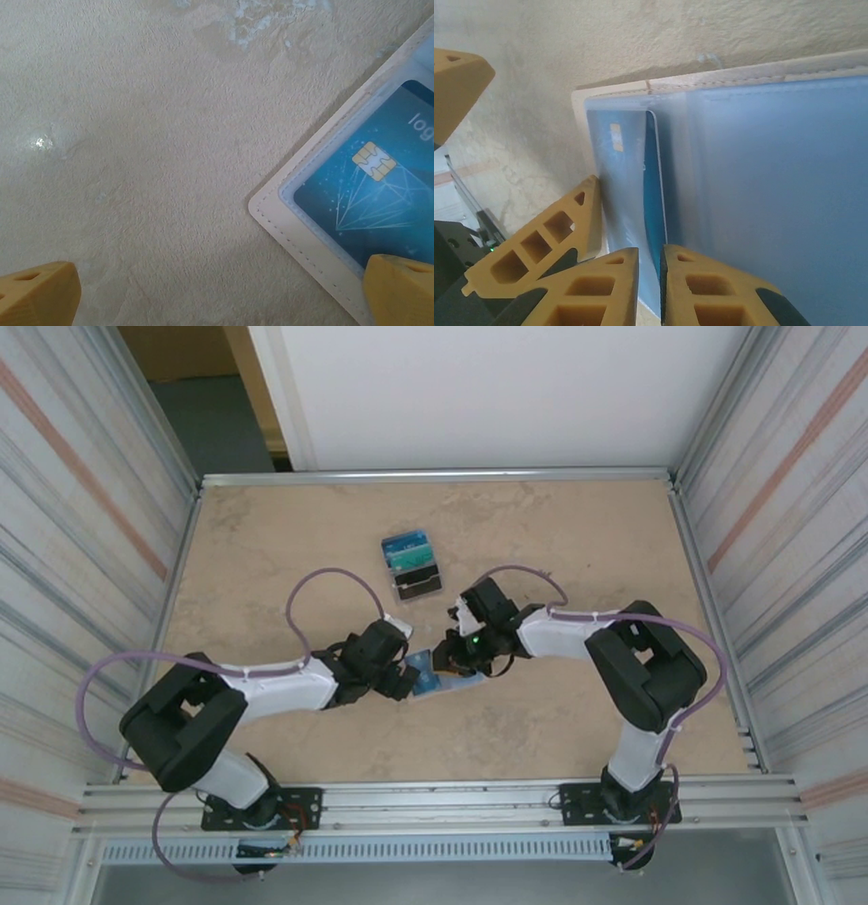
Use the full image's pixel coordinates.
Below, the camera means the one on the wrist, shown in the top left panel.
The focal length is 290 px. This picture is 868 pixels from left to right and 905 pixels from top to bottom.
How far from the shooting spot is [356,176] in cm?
10.0

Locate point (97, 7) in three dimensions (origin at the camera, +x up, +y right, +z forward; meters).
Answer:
(0.071, -0.054, 0.132)

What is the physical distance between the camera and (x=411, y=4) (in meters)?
0.109

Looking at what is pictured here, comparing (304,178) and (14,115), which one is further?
(14,115)

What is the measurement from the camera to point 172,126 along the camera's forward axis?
117 mm

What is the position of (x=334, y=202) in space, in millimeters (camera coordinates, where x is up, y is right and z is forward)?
(-14, 40, 101)

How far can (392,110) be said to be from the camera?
101mm

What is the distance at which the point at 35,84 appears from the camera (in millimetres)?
132

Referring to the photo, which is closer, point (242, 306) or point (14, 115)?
point (242, 306)

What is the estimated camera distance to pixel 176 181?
11.4 centimetres

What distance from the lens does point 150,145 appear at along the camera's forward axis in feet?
0.386

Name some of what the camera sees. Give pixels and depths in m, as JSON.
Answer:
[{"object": "blue credit card", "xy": [371, 195], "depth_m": 0.098}]

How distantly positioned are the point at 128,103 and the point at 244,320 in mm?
95

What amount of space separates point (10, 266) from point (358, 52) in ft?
0.533

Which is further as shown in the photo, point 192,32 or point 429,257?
point 192,32

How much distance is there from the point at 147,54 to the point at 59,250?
0.290 feet

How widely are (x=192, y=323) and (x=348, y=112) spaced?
95 millimetres

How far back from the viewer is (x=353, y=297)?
9.7 cm
